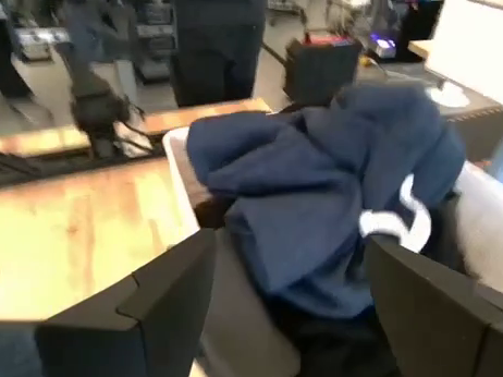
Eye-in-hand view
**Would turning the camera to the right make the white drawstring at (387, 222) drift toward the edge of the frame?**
no

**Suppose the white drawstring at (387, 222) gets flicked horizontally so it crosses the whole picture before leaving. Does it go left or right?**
left

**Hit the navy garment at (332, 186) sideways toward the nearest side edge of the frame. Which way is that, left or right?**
right

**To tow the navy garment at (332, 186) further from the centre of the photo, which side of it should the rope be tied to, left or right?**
right

